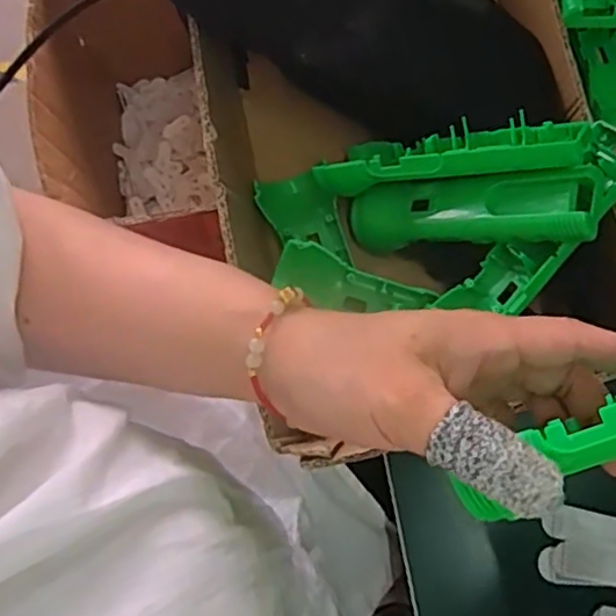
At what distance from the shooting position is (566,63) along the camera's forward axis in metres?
0.40

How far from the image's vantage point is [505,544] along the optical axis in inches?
22.43

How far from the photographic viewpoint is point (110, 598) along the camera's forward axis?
245 mm

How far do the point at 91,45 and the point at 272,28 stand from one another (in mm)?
654

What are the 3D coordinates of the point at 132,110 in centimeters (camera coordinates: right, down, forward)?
(-26.4, -30.6, 109.9)

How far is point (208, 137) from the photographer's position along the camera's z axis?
1.359ft

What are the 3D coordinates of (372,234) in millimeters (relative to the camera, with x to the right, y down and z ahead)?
(42, -47, 443)

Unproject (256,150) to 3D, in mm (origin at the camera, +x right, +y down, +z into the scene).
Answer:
(-35, -114, 504)

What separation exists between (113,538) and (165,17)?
844 mm

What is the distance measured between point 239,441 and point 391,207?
174 mm

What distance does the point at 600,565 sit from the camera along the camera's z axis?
0.41m

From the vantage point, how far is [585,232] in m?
0.35

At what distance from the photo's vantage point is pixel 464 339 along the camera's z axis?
253 mm

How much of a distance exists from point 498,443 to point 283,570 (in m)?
0.14

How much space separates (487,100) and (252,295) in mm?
232

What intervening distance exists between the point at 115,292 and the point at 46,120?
2.000 feet

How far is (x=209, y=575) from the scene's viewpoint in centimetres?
27.5

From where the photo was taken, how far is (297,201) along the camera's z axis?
468 millimetres
